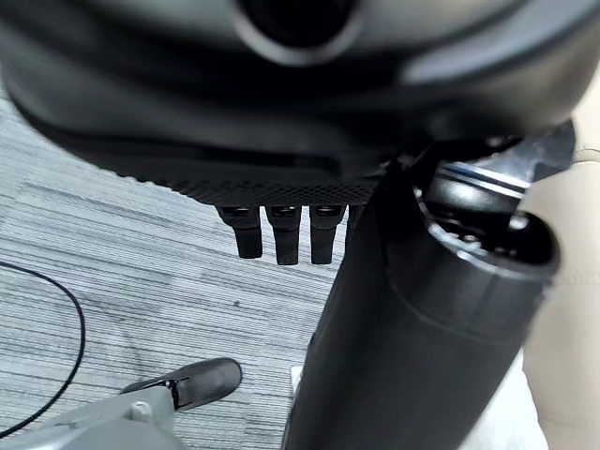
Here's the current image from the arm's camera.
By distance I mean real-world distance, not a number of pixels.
How far is it from point (x=47, y=247) over to point (x=141, y=232)?
Straight line: 0.163 m.

How far is it from point (x=59, y=134) over to point (x=16, y=386)?
Straight line: 0.693 m.

How far is it from point (x=293, y=434) over to point (x=97, y=54)?
Straight line: 0.100 m.

Tell me if point (x=132, y=186) is farther away than point (x=97, y=54). Return a boolean.
true

